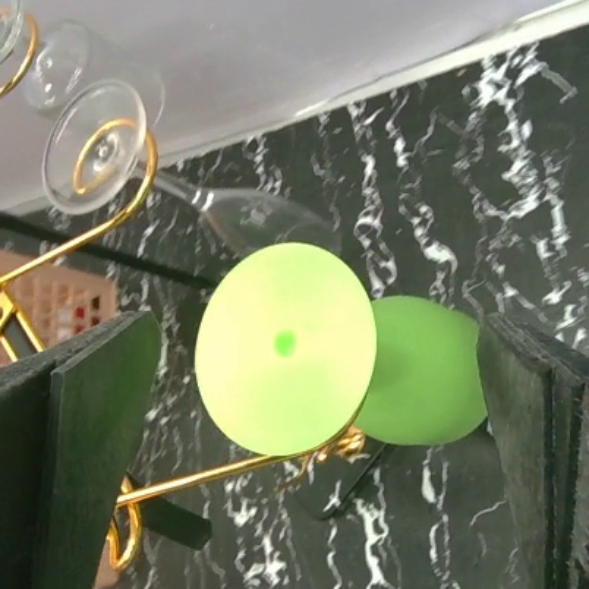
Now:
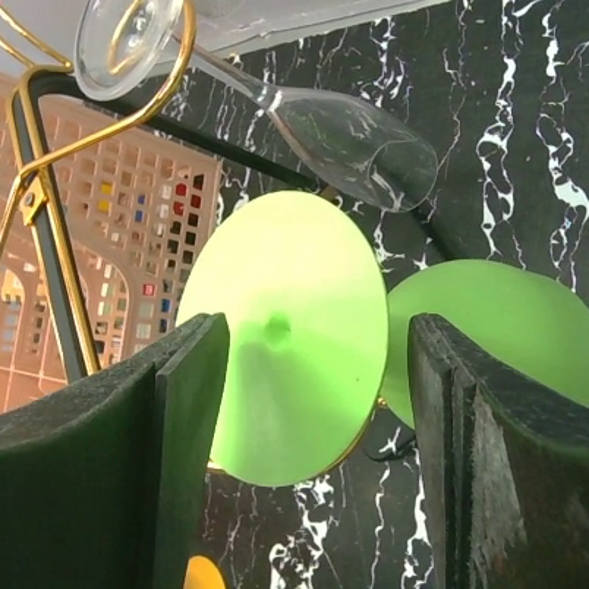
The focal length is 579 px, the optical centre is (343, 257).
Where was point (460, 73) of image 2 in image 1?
[330, 172]
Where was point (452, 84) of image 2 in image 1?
[323, 182]
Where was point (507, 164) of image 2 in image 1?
[384, 238]
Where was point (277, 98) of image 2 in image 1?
[209, 198]
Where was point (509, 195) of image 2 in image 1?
[389, 263]
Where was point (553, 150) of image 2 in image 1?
[417, 221]
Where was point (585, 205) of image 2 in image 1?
[451, 259]
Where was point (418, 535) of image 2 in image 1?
[375, 580]
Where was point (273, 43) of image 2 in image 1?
hidden
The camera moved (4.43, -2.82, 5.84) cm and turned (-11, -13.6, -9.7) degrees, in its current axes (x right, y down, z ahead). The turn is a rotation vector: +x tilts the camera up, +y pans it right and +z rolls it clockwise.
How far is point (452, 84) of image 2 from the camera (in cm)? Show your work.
Match in image 1: (323, 182)
Lens distortion: small
Without the rotation = (323, 182) rotated by (11, 13.6, 9.7) degrees = (488, 71)
Parallax in x = 488 − 452 = 36 px
Pixels from centre = 488 − 343 = 145 px
Depth = (focal length × move right − pixels from centre × move ahead) / parallax = (579 × 4.43 − 145 × 5.84) / 36 = (2564.97 − 846.8) / 36 = 1718.17 / 36 = 47.7 cm
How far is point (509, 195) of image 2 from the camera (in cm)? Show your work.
Match in image 1: (389, 263)
Lens distortion: small
Without the rotation = (389, 263) rotated by (11, 13.6, 9.7) degrees = (542, 169)
Parallax in x = 542 − 509 = 33 px
Pixels from centre = 542 − 343 = 199 px
Depth = (focal length × move right − pixels from centre × move ahead) / parallax = (579 × 4.43 − 199 × 5.84) / 33 = (2564.97 − 1162.16) / 33 = 1402.81 / 33 = 42.5 cm
